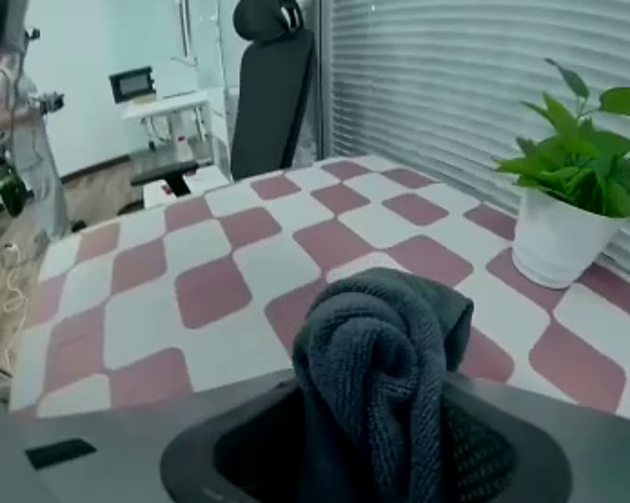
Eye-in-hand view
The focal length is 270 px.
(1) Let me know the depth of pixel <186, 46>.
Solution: 2712 mm
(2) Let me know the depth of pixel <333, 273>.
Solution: 268 mm
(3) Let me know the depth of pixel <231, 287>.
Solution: 262 mm
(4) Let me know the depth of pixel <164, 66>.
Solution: 1639 mm
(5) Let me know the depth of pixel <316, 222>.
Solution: 345 mm
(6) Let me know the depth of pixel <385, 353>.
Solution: 86 mm
